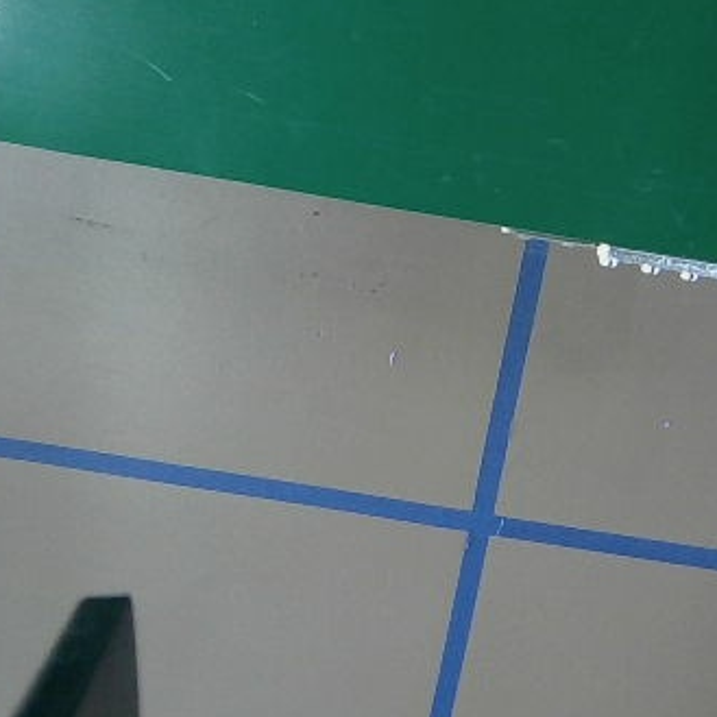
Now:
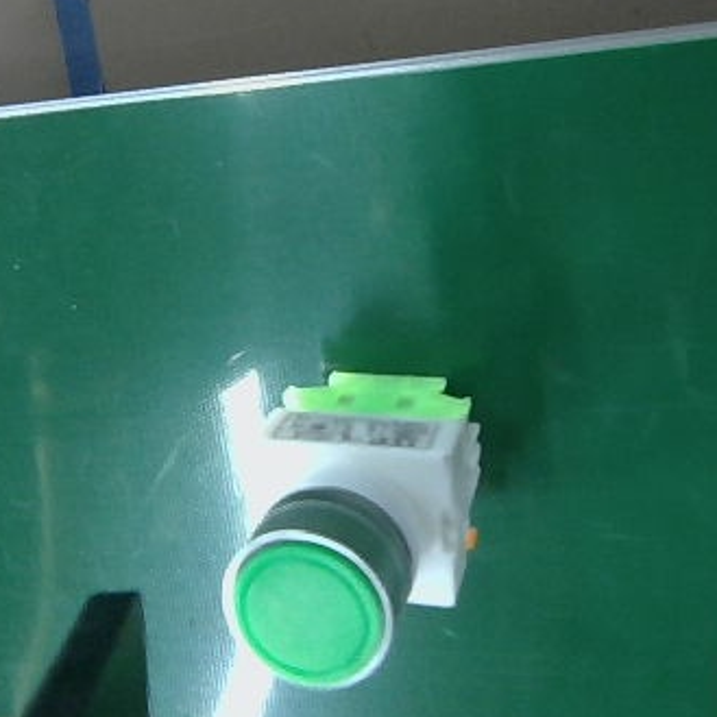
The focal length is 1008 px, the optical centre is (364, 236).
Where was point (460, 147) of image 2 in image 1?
out of view
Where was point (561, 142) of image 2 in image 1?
out of view
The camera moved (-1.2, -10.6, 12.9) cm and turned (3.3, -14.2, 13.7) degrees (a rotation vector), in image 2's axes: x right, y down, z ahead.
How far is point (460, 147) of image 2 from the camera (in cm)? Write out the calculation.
Match in image 1: out of view, so can't triangulate
Estimated depth ≈ 19.5 cm
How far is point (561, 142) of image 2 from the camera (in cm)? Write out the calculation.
Match in image 1: out of view, so can't triangulate
Estimated depth ≈ 19.0 cm
